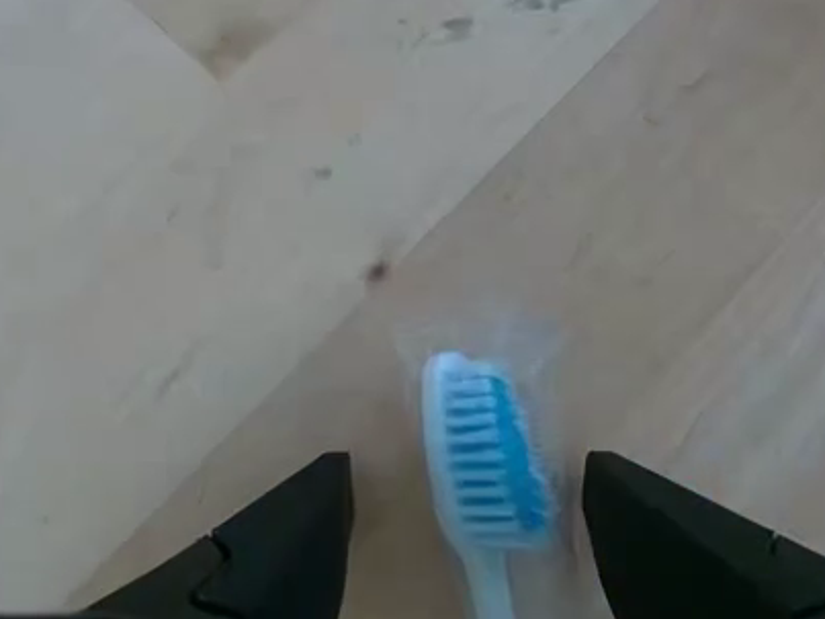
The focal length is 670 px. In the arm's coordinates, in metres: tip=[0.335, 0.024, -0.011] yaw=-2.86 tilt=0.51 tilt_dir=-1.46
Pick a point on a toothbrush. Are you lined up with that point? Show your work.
Toothbrush: pixel (486, 466)
Going straight down, the gripper lands at: (463, 475)
Error right in the picture ~ 0.001 m
Error up in the picture ~ 0.002 m
Picture right, in the arm's axes = (cos(yaw), sin(yaw)) = (cos(-2.86), sin(-2.86)) = (-0.961, -0.278)
Picture up, in the arm's axes = (-sin(yaw), cos(yaw)) = (0.278, -0.961)
Move = error right * picture right + error up * picture up = 0.001 * (-0.961, -0.278) + 0.002 * (0.278, -0.961) = (0.000, -0.002) m
Goal = tip + move = (0.335, 0.024) + (0.000, -0.002) = (0.335, 0.022) m
Length of the move = sqrt(0.000**2 + (-0.002)**2) = 0.002 m
Lined up (within 0.02 m)? 0.002 < 0.02, so yes
